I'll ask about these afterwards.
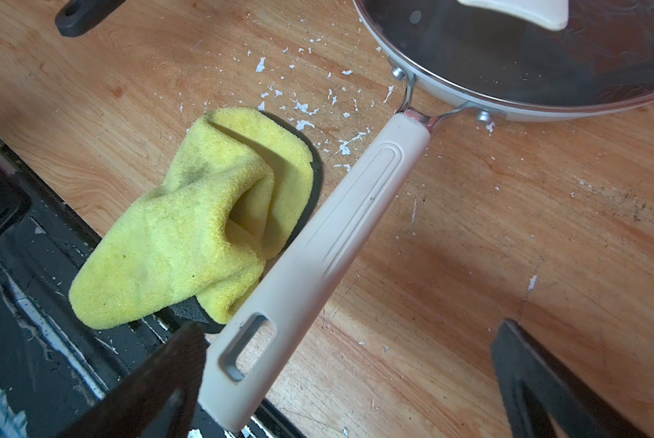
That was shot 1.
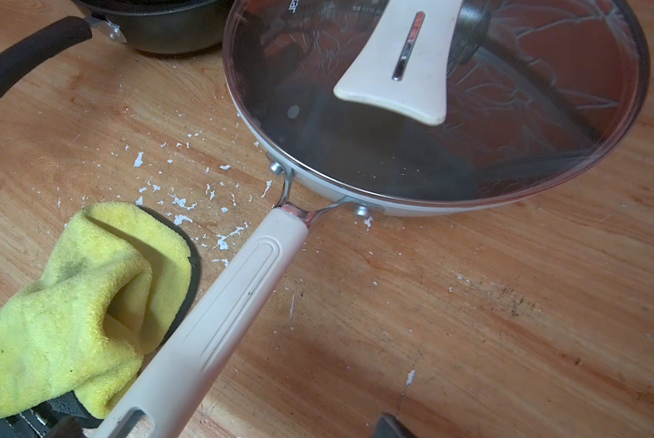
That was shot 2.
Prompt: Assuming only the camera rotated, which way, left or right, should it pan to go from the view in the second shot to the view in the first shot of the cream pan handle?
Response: Left

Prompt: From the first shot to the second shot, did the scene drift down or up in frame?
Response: Down

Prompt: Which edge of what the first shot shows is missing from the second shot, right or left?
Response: Left

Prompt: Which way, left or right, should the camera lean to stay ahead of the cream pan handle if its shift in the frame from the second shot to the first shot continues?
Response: Right

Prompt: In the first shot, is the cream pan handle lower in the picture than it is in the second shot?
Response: No

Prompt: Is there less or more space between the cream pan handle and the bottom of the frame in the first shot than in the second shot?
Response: More

